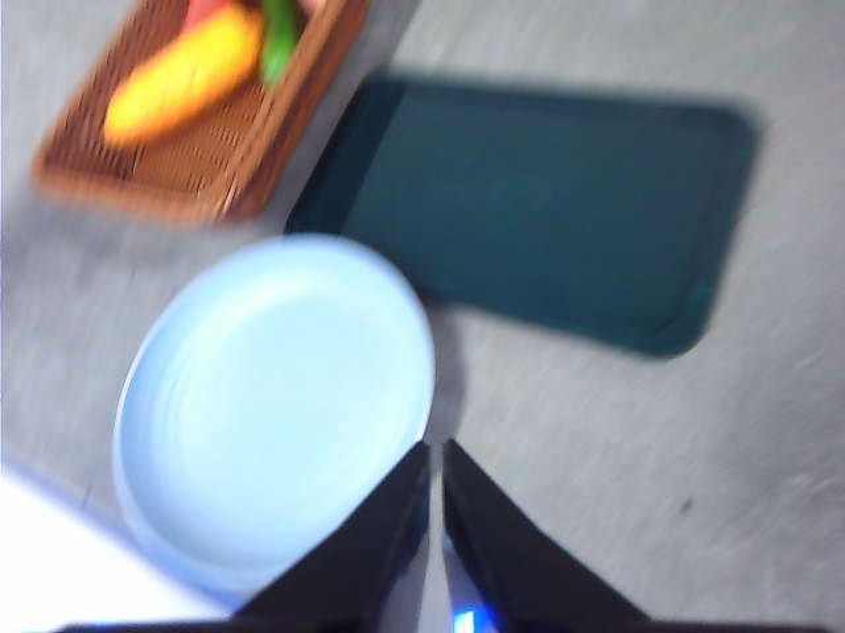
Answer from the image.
### which closer to fingertip, the tray at 528,212 or the basket at 200,111
tray

